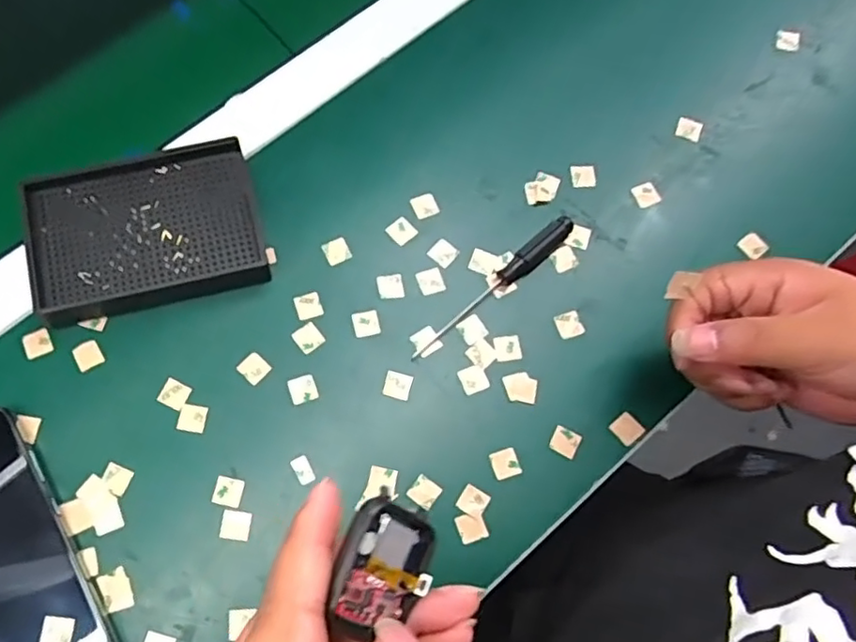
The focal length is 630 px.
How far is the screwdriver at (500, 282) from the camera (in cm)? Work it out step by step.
Opposite edges: (413, 355), (573, 221)
True size across the view ≈ 12.8 cm
Apparent size = √((573 − 413)² + (355 − 221)²) = 209 px
Distance = focal length × true size ÷ apparent size = 630 × 12.8 ÷ 209 = 38.6 cm
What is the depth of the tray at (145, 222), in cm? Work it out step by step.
Opposite edges: (26, 256), (256, 206)
True size across the view ≈ 14.5 cm
Apparent size = √((256 − 26)² + (256 − 206)²) = 235 px
Distance = focal length × true size ÷ apparent size = 630 × 14.5 ÷ 235 = 38.9 cm
